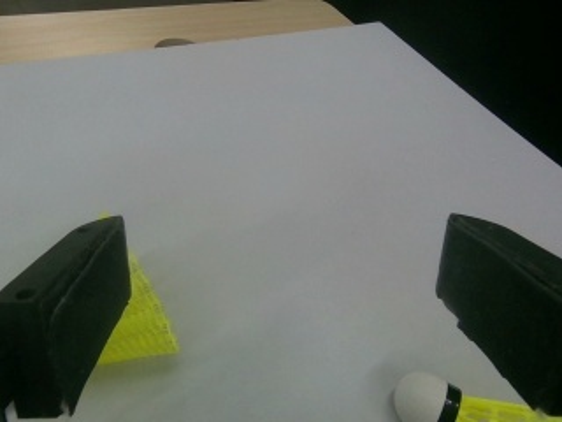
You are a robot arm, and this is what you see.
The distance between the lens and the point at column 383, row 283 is 23 centimeters.
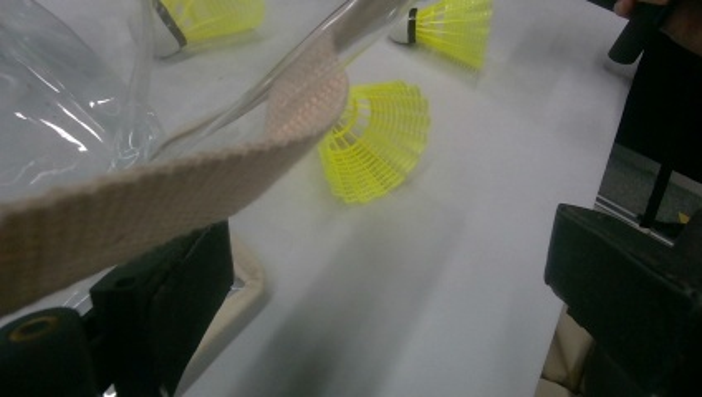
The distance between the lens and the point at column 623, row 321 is 7 centimeters.
